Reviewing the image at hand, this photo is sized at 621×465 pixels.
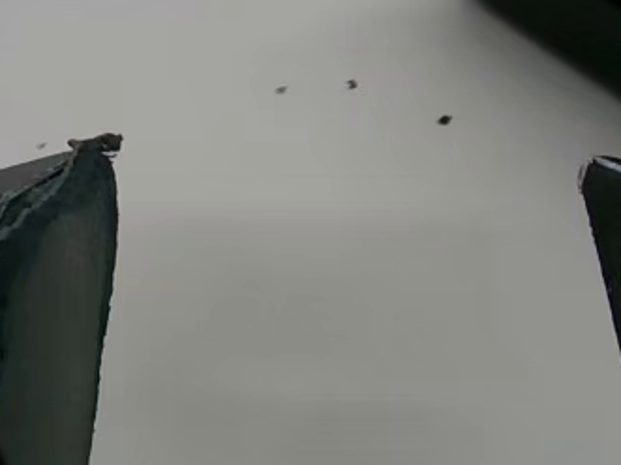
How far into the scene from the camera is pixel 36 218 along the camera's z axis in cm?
6.9

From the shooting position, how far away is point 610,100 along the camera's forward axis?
0.214 m

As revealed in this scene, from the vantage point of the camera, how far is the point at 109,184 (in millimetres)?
94

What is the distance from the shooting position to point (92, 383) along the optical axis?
0.279ft

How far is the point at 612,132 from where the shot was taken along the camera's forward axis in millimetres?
207

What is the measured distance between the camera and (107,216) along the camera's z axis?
94mm

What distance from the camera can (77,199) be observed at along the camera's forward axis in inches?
3.11
